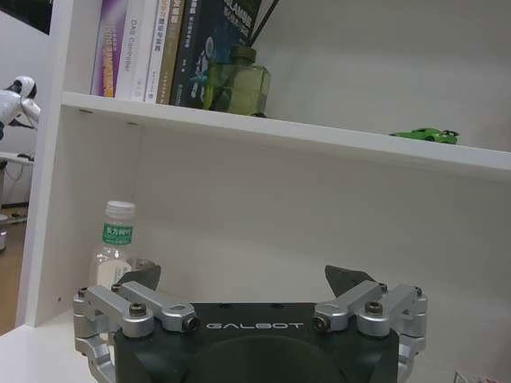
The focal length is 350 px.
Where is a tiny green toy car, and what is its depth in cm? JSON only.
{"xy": [436, 134], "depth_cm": 41.2}
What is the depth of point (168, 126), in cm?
57.3
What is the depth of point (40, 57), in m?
4.113
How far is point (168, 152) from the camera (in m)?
0.698
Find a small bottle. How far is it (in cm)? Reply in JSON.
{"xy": [238, 85], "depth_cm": 52.9}
